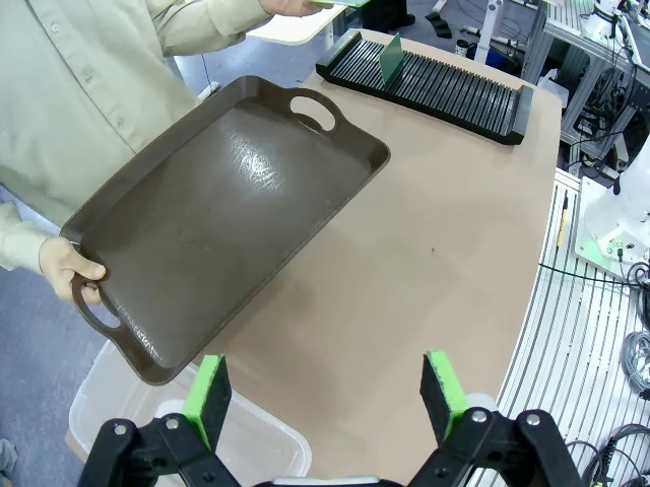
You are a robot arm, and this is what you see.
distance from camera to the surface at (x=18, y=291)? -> 154.2 centimetres
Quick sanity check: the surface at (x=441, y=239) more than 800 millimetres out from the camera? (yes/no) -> no
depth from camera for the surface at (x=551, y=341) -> 63.4 centimetres
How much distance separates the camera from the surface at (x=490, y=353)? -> 50.9 centimetres
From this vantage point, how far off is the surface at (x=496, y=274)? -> 56.3 centimetres
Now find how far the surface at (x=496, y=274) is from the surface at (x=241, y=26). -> 59.6 centimetres
